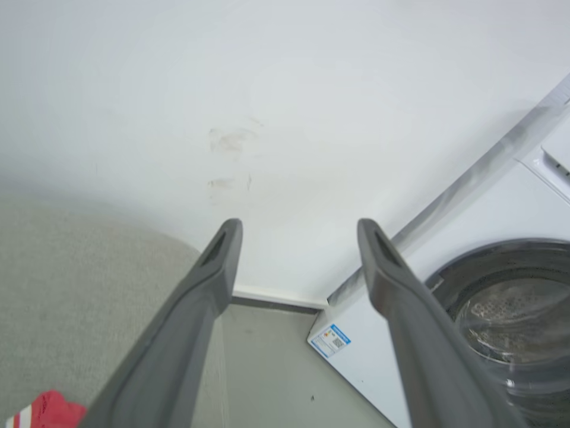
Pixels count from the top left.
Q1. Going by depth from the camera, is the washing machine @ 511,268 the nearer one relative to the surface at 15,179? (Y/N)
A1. N

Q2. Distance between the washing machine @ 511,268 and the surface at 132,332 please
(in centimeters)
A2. 73.7

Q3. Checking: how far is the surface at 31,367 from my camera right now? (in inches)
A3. 8.6

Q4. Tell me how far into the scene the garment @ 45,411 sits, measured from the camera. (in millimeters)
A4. 202

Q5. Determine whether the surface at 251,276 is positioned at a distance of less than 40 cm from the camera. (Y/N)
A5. N

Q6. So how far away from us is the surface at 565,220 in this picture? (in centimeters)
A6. 57.9

